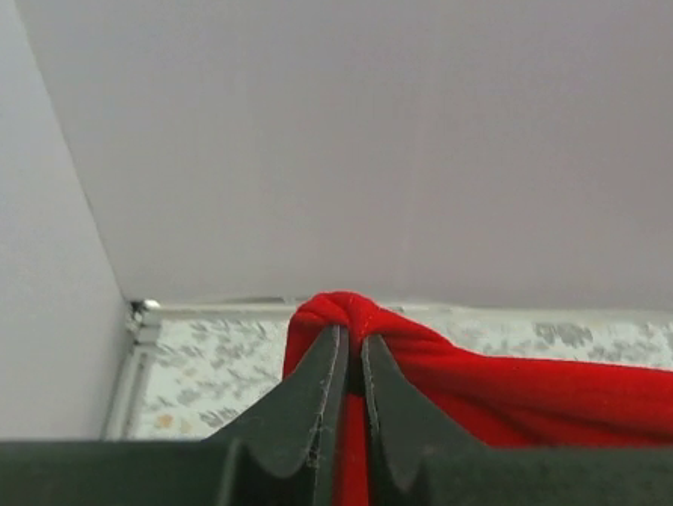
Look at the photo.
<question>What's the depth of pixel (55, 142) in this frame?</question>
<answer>613mm</answer>
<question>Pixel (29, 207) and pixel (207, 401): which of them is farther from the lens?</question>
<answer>Pixel (207, 401)</answer>
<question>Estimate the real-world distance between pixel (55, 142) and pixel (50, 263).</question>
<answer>124mm</answer>
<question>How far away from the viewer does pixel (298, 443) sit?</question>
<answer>78mm</answer>
